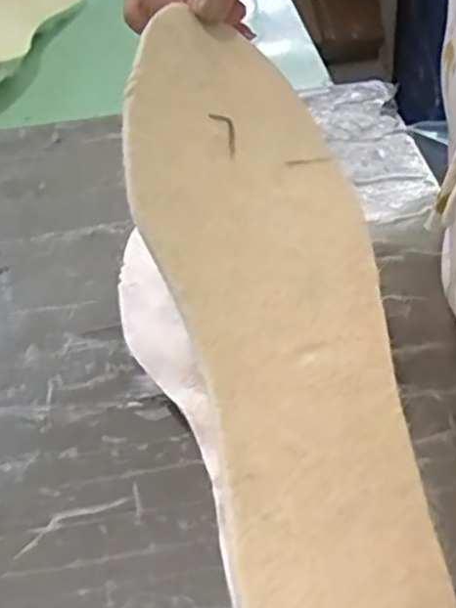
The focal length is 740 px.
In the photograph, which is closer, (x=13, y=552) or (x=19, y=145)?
(x=13, y=552)

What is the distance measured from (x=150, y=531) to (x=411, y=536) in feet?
0.348

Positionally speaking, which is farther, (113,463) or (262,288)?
(113,463)

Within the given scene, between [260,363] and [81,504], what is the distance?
10.1 centimetres

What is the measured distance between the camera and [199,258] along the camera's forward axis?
11.00 inches

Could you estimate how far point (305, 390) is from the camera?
26.4cm

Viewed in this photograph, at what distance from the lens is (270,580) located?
8.87 inches

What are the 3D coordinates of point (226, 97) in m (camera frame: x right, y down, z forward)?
(-0.001, -0.087, 0.315)

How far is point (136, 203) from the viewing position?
10.98 inches

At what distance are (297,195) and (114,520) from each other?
0.501ft

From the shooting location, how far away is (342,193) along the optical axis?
0.320 meters

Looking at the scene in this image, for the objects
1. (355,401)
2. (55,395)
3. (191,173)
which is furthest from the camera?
(55,395)

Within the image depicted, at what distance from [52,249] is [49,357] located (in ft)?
0.269

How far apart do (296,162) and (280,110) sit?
2.6 cm

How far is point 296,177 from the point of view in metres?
0.314

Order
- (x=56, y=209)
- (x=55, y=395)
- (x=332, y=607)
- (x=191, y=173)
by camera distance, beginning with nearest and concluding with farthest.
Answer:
(x=332, y=607) → (x=191, y=173) → (x=55, y=395) → (x=56, y=209)

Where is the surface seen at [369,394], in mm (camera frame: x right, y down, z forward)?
(51, 33, 269)

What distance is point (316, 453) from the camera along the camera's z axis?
0.827 ft

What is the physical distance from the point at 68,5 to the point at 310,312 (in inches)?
24.84

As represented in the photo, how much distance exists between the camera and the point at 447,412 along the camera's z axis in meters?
0.321

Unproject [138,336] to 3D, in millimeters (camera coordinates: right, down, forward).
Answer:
(-42, 15, 350)

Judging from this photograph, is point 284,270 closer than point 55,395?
Yes

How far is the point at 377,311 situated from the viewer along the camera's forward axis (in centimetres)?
29.2
